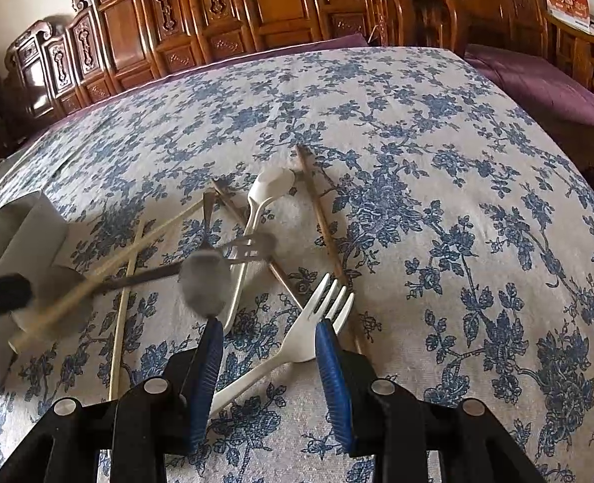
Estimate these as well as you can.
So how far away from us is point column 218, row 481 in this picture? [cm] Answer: It's about 11.0 centimetres away.
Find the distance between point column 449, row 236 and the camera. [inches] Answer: Looks like 7.4 inches.
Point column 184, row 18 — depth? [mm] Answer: It's 969 millimetres away.
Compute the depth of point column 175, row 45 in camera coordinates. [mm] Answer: I'd estimate 1043 millimetres.
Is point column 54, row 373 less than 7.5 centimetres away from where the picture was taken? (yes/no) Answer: No.
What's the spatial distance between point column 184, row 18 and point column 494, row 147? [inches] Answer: Roughly 50.2 inches.
